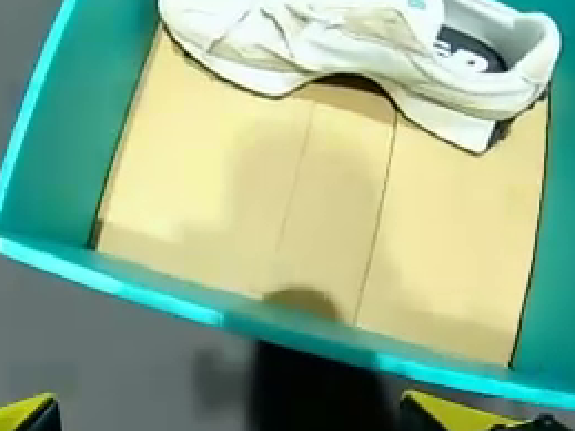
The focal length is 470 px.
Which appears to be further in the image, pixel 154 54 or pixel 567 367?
pixel 154 54

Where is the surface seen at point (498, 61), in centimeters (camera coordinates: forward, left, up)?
(32.5, -16.5, 11.9)

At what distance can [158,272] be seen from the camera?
328mm

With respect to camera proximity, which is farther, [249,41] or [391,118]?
[391,118]

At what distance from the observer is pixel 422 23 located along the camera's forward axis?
269mm

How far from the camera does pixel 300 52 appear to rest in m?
0.300

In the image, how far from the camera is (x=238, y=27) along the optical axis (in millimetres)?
301

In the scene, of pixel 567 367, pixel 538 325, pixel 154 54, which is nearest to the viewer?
pixel 567 367

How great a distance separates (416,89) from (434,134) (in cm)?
6.7

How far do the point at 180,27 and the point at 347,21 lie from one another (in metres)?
0.126

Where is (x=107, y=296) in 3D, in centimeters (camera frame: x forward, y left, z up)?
(34.3, 13.9, -6.3)

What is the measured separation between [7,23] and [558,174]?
1.704 feet

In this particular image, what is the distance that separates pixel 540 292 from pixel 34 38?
0.491 meters

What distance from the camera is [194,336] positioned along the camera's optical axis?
1.123ft

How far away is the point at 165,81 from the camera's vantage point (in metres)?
0.361

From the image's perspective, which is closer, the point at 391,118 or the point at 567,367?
the point at 567,367

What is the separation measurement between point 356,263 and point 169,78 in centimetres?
20.6

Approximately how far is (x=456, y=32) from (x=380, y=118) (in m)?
0.094

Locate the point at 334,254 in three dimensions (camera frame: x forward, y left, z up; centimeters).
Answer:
(34.6, -3.5, -2.8)

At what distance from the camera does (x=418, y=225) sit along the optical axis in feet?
1.158

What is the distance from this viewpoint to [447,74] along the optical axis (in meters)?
0.277

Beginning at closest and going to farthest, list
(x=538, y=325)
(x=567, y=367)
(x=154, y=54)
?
(x=567, y=367)
(x=538, y=325)
(x=154, y=54)

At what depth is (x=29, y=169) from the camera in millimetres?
229
